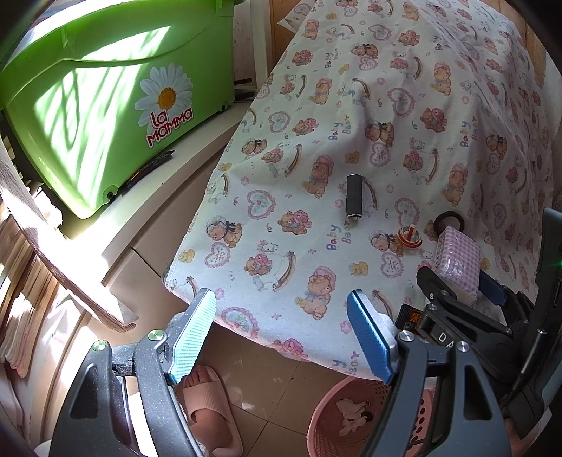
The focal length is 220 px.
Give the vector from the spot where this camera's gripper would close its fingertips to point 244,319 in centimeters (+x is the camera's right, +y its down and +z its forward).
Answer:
(-2.8, 3.4, 3.3)

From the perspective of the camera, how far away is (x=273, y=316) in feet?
0.540

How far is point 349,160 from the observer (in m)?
0.225

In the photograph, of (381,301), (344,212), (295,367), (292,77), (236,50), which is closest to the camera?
(381,301)

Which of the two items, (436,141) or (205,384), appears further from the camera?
(205,384)

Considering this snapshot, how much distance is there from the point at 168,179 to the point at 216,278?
16.2 centimetres

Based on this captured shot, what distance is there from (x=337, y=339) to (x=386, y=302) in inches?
2.22

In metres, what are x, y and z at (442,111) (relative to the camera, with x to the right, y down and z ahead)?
(0.185, -0.139, 0.162)

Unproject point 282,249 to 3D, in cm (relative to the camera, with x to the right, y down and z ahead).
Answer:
(0.3, 1.4, 20.5)

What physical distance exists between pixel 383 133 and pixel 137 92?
309mm

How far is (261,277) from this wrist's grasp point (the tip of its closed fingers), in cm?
5.9

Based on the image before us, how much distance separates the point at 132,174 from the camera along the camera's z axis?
0.819 feet

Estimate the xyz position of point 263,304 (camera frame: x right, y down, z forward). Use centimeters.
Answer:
(-1.4, 5.8, 17.1)

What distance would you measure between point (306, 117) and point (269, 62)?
0.240 metres

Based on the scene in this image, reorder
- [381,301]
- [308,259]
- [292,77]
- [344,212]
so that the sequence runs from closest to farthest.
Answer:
[381,301], [308,259], [344,212], [292,77]

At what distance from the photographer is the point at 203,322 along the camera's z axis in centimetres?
9.2

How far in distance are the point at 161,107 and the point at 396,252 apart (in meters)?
0.357

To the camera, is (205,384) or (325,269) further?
(205,384)

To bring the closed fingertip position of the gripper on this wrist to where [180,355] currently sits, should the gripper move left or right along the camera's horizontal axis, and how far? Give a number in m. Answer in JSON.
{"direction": "left", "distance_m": 0.037}

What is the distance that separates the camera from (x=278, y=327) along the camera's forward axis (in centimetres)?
15.9

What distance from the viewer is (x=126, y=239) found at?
0.217m

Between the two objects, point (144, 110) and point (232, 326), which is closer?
point (232, 326)

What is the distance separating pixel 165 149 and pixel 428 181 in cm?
38.1

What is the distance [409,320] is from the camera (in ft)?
0.484

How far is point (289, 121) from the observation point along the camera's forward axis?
10.09 inches

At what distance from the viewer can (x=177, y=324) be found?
7.9cm

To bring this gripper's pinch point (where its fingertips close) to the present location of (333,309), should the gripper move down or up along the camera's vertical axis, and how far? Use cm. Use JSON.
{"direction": "down", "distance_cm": 2.7}
